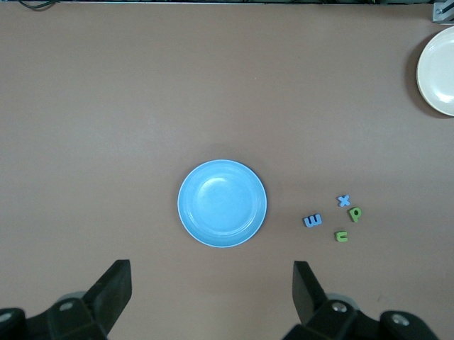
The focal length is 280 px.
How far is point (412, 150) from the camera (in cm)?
64.0
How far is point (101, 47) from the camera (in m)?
0.623
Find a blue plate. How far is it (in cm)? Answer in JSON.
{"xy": [221, 196], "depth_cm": 63.6}
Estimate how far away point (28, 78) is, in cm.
62.5
